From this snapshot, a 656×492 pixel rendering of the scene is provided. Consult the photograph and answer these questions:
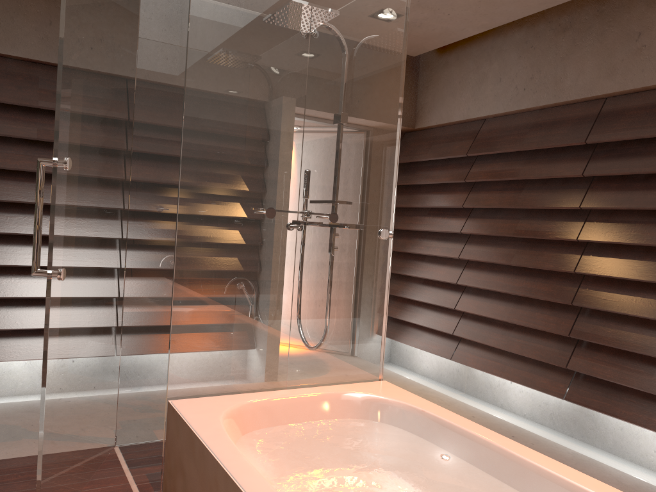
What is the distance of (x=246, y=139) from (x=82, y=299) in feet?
2.84

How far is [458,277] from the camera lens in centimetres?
422

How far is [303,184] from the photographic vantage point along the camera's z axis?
84.3 inches

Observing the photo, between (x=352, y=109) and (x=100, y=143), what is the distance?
0.99 metres

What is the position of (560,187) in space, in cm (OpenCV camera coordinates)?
(144, -36, 353)

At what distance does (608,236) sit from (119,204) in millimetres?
2579

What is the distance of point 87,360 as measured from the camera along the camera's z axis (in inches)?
87.9

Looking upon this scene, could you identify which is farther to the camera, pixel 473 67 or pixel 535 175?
pixel 473 67

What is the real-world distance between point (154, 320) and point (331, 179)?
121cm

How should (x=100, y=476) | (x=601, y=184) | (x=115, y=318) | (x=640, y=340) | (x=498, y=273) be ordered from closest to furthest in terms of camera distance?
(x=100, y=476) → (x=115, y=318) → (x=640, y=340) → (x=601, y=184) → (x=498, y=273)

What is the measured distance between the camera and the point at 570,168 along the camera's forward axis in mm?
3415

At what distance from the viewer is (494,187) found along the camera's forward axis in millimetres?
4009

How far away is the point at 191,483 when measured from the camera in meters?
1.66

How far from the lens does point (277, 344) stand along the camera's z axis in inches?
83.9

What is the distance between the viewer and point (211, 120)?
1953mm

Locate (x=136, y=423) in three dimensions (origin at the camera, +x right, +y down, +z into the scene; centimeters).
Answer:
(-93, 86, 277)

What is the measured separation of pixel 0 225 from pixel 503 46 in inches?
136

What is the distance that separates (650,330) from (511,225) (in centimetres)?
110

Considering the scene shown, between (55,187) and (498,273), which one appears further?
(498,273)

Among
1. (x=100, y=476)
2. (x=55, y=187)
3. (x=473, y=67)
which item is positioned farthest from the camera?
(x=473, y=67)

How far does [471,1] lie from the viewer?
3.34 meters

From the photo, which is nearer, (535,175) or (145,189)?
(145,189)

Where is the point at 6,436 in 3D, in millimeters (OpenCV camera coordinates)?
(-1560, 925, 2758)
